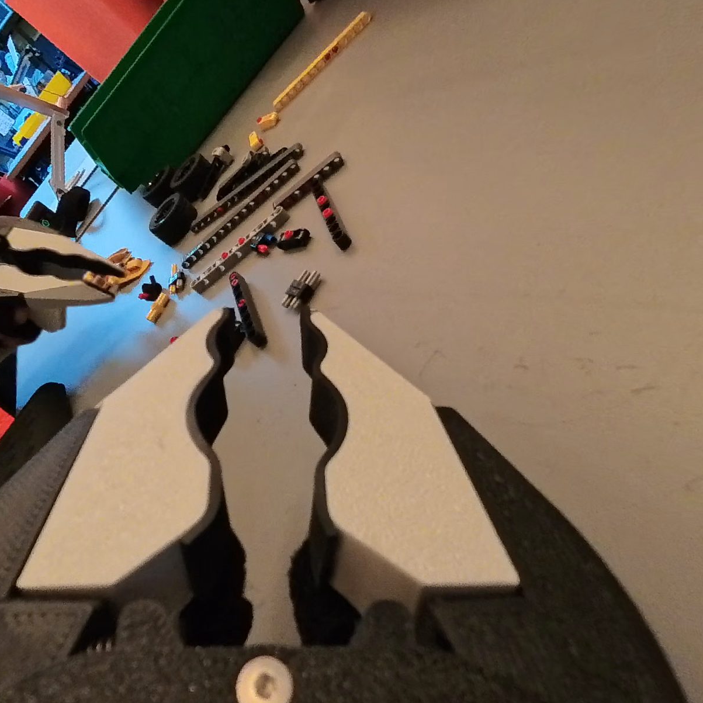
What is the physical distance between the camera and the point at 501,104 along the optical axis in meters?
0.244

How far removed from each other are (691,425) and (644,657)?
0.280 ft

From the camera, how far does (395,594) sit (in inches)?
2.59

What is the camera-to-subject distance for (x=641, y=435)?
0.135m

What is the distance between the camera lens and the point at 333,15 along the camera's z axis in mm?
474

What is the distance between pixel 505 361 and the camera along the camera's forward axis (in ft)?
0.549

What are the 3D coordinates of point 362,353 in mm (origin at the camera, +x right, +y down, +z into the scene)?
(1, 1, 113)

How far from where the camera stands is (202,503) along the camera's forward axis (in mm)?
71

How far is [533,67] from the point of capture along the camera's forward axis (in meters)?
0.245

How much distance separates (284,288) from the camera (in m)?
0.268

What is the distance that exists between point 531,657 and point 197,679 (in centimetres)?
3.9

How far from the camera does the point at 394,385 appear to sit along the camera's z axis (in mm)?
103

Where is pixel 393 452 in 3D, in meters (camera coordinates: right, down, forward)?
(0.006, 0.018, 0.086)

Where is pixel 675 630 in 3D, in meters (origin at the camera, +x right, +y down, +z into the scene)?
(0.066, 0.059, 0.111)

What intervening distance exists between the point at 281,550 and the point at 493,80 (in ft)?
0.813
